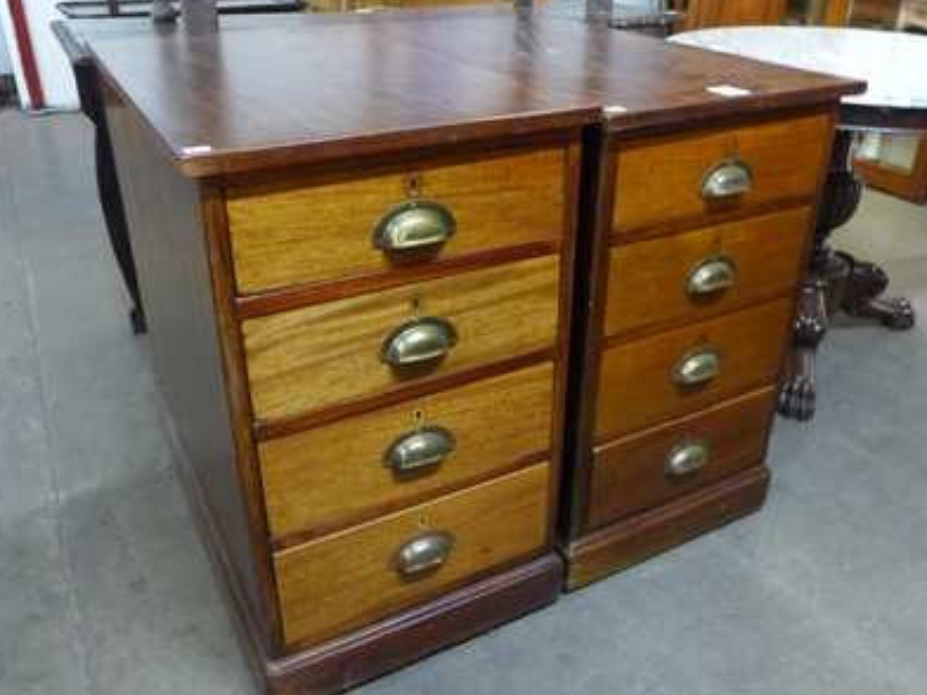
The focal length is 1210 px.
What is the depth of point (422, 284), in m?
1.622
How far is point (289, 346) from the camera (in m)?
1.573
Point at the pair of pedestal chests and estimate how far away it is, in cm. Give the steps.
Location: (455, 306)
Edge pixels: (178, 440), (852, 86)
Apparent span = sqrt((852 - 178)**2 + (440 - 86)**2) = 761 px
True span ~ 110.8 cm
Distance = focal length * true span / apparent span = 1210 * 110.8 / 761 = 176.2 cm
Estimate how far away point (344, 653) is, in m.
1.811
